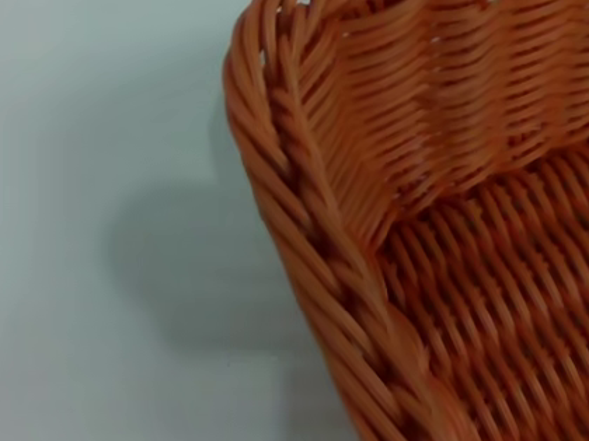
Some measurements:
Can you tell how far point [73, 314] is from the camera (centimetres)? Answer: 24.8
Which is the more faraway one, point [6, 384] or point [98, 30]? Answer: point [98, 30]
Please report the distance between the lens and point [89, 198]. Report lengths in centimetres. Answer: 26.3
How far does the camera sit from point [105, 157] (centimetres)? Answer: 26.9
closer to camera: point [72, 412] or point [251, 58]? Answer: point [251, 58]
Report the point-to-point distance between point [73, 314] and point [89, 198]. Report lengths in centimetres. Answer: 3.7
